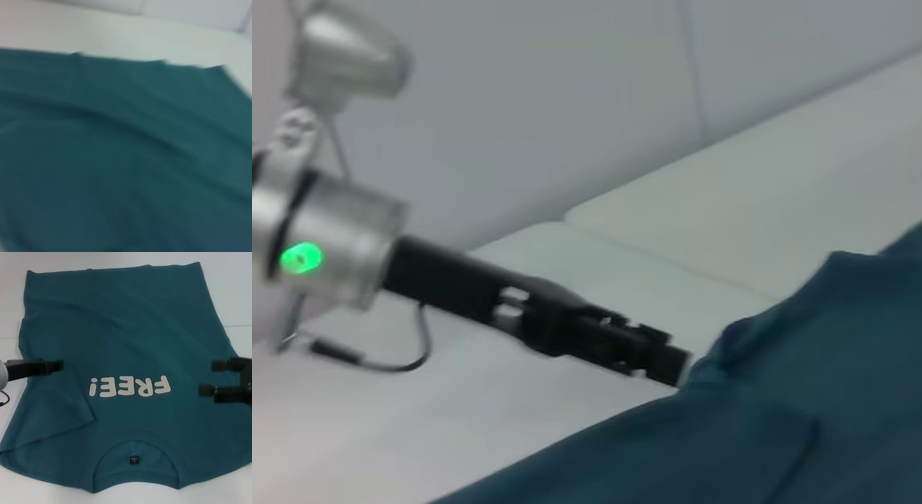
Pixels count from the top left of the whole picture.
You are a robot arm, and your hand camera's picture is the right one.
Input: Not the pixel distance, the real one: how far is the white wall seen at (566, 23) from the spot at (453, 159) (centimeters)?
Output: 17.2 centimeters
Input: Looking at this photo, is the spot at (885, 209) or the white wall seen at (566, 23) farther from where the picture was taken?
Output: the white wall seen at (566, 23)
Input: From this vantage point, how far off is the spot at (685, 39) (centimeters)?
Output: 100.8 centimeters
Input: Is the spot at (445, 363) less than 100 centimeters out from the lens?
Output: yep
